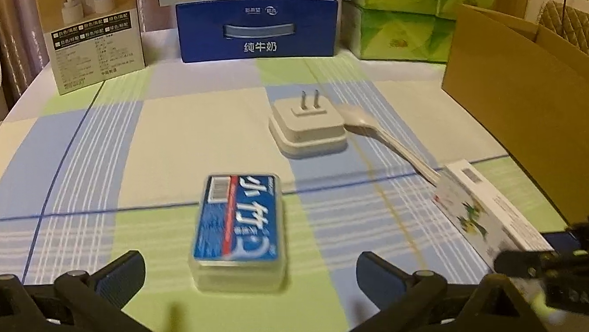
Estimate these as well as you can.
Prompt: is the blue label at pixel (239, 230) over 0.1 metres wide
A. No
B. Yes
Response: A.

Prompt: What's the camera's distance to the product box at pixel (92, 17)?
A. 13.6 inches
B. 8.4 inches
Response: A.

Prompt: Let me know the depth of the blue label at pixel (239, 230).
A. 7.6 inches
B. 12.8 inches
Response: A.

